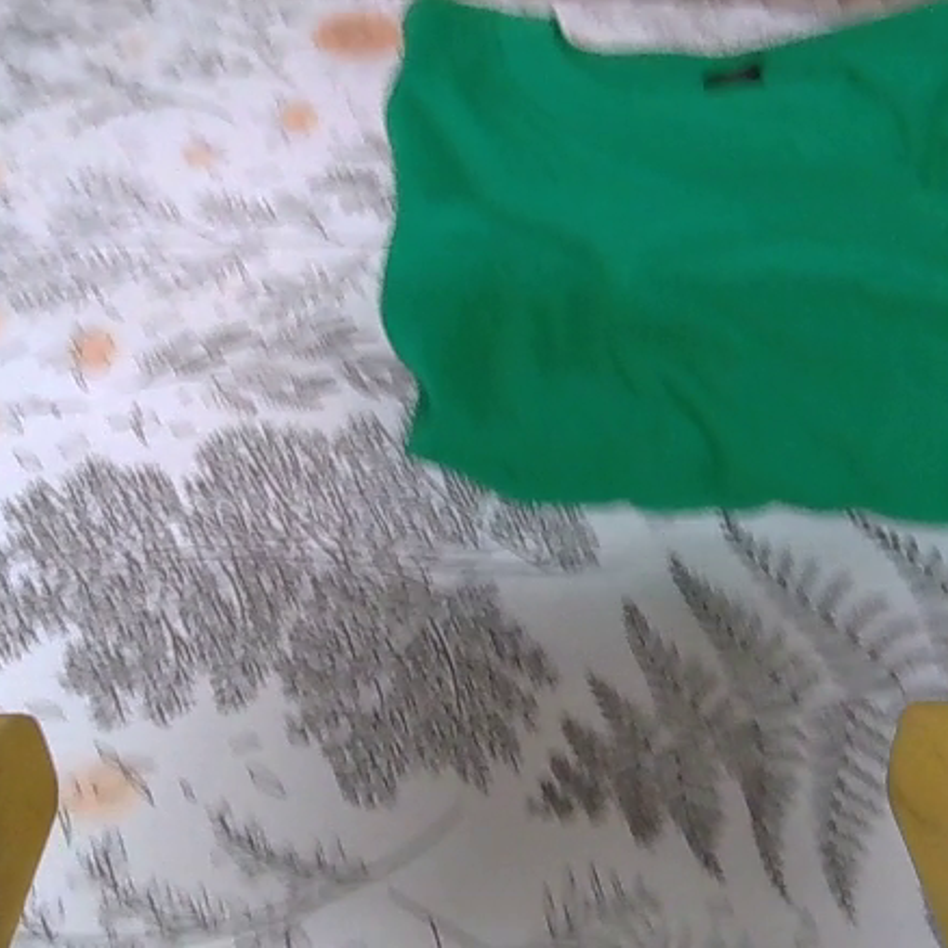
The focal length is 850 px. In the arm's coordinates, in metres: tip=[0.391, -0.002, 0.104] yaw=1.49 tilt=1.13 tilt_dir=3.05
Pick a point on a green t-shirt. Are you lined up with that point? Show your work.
Green t-shirt: at (771, 351)
Spot straight below the gripper: (467, 909)
Error right in the picture ≈ 0.077 m
Error up in the picture ≈ 0.114 m
Picture right, in the arm's axes = (cos(yaw), sin(yaw)) = (cos(1.49), sin(1.49)) = (0.081, 0.997)
Picture up, in the arm's axes = (-sin(yaw), cos(yaw)) = (-0.997, 0.081)
Move = error right · picture right + error up · picture up = 0.077 · (0.081, 0.997) + 0.114 · (-0.997, 0.081) = (-0.107, 0.086) m
Goal = tip + move = (0.391, -0.002) + (-0.107, 0.086) = (0.284, 0.084) m
Distance to move = √((-0.107)² + 0.086²) = 0.137 m
Lined up (within 0.02 m)? 0.137 ≥ 0.02, so no
